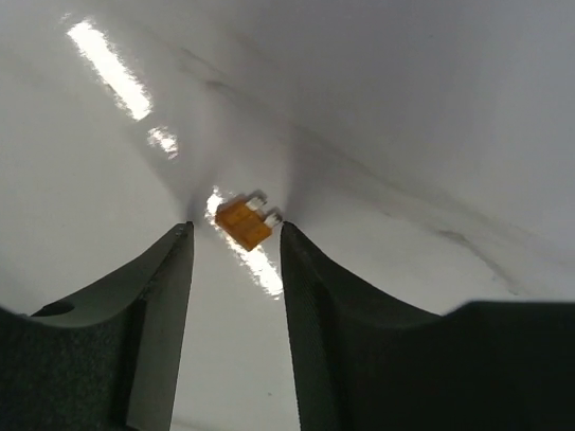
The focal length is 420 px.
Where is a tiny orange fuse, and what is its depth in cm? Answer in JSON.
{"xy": [241, 218], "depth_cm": 15.1}
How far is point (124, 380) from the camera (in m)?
0.075
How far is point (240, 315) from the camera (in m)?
0.182
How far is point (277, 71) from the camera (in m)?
0.124
